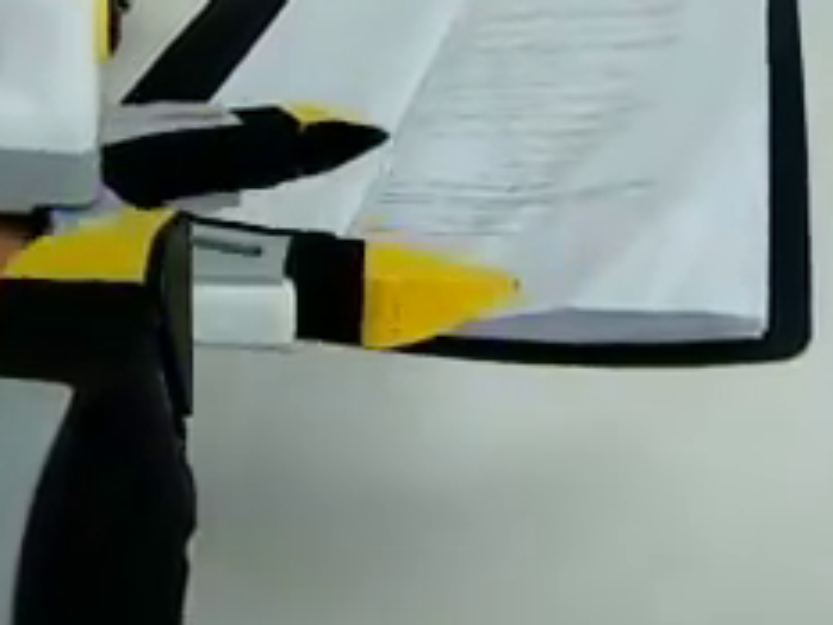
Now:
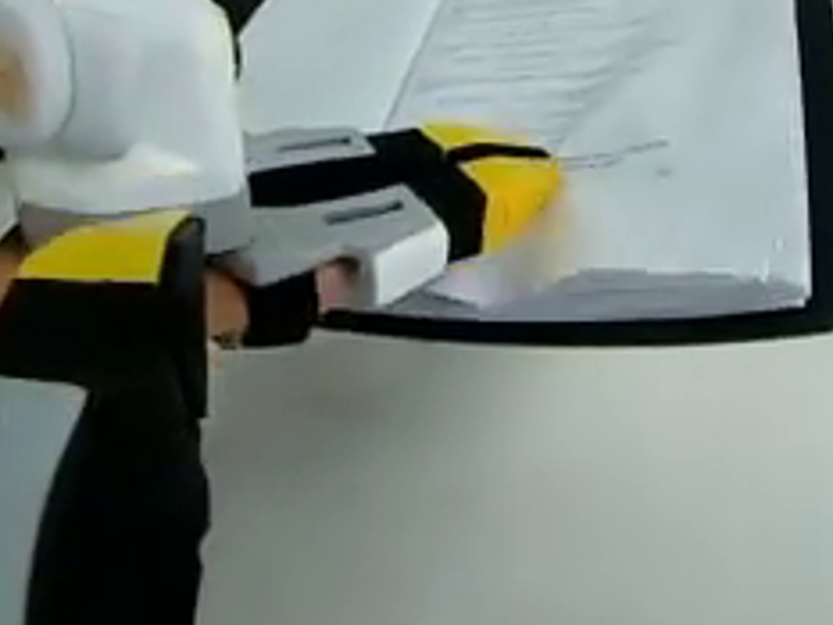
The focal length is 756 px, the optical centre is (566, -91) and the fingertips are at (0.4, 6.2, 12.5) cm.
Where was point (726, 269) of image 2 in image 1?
[690, 304]
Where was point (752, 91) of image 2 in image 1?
[725, 143]
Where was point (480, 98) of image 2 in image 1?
[473, 135]
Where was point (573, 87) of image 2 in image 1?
[560, 131]
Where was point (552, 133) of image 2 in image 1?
[538, 172]
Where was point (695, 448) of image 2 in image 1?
[659, 457]
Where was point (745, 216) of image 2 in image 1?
[711, 256]
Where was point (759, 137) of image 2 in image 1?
[728, 185]
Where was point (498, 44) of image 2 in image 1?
[491, 87]
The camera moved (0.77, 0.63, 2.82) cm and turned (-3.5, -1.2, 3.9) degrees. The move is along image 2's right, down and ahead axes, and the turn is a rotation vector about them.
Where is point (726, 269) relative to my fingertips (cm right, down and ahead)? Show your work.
In image 1: (690, 304)
Lens distortion: too large to triangulate
Estimated depth ≈ 20.7 cm
Right of the camera ≈ 4.9 cm
Down from the camera ≈ 10.9 cm
From the fingertips = (right, down, depth) − fingertips = (4.9, 10.9, 20.7) − (0.4, 6.2, 12.5) = (4.5, 4.7, 8.2) cm
Would closing now pinch that exact spot? no
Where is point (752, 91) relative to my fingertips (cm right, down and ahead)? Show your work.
In image 1: (725, 143)
Lens distortion: small
Without the rotation = (725, 143) rotated by (3.5, 1.2, -3.9) degrees = (753, 83)
Parallax in y = 83 − 91 = -8 px, too small to triangulate
Estimated depth ≈ 27.0 cm
Right of the camera ≈ 6.9 cm
Down from the camera ≈ 6.8 cm
From the fingertips = (right, down, depth) − fingertips = (6.9, 6.8, 27.0) − (0.4, 6.2, 12.5) = (6.5, 0.6, 14.5) cm
Would closing now pinch that exact spot? no
